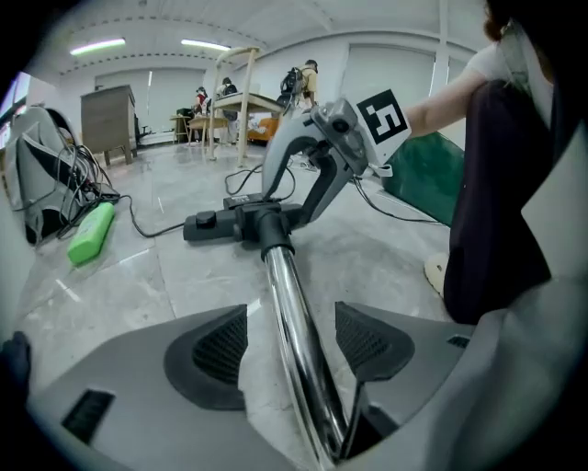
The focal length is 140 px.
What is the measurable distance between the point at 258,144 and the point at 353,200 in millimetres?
3018

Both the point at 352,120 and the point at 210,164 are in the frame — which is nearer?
the point at 352,120

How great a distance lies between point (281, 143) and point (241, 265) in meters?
0.177

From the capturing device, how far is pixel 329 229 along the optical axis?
0.339 metres

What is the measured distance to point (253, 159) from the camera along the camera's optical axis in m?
1.017

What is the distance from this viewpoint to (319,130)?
13.9cm

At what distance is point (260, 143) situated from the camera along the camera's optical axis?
273.3cm

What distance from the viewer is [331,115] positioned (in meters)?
0.122

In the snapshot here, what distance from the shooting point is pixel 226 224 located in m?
0.228

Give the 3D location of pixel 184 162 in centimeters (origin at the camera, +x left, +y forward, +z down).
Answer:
(73.8, 73.3, -50.2)

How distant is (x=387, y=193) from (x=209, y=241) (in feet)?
3.977

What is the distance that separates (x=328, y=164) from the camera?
175 mm

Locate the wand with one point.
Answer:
[289, 294]

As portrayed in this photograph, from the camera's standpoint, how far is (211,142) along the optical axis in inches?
30.43

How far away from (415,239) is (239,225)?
1.829ft

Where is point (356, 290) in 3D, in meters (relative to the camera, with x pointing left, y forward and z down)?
(-0.103, 0.206, 0.087)

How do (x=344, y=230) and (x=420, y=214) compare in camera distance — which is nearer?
(x=344, y=230)

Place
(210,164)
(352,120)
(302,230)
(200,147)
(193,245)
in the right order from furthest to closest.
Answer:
(200,147) > (210,164) > (302,230) > (193,245) > (352,120)
